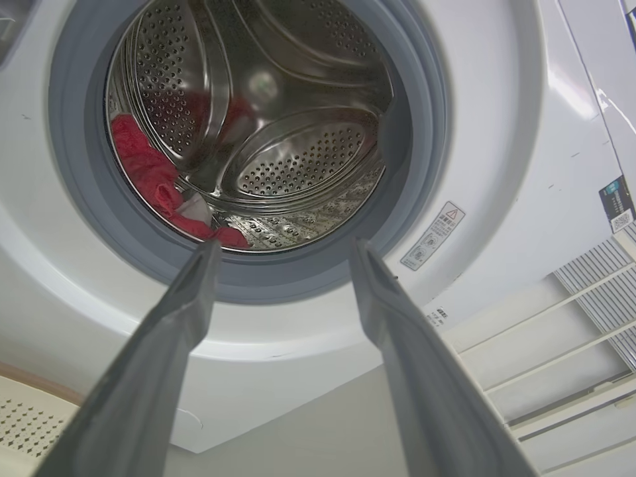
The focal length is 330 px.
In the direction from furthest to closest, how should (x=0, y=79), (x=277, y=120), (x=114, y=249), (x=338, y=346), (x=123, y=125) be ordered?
(x=277, y=120)
(x=123, y=125)
(x=338, y=346)
(x=114, y=249)
(x=0, y=79)

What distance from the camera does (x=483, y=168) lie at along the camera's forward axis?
307 mm

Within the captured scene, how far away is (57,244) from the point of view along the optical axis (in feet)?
1.014

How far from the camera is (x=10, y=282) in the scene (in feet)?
1.002

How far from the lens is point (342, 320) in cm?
40.9

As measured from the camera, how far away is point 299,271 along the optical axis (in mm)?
385

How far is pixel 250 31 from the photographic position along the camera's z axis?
0.546m

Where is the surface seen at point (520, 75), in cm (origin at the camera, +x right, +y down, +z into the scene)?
(15.9, -12.8, 25.9)

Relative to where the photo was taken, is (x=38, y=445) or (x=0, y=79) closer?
(x=0, y=79)

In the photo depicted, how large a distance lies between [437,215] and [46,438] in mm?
533

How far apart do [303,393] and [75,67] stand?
452 millimetres

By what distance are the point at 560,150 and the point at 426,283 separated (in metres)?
0.177

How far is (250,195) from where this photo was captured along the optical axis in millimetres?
753

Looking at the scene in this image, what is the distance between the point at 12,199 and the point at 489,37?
0.434 metres

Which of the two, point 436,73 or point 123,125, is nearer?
point 436,73

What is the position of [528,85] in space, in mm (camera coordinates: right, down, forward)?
(165, -121, 260)

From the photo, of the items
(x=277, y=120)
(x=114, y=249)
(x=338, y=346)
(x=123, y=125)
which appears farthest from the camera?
(x=277, y=120)

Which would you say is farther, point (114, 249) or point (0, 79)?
point (114, 249)

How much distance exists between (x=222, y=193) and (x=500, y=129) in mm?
593

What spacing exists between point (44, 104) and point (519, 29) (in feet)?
1.217

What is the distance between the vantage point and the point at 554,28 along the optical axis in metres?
0.233

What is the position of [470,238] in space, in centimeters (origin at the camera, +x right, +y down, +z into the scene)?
(15.6, 0.0, 34.5)

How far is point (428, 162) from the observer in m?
0.298
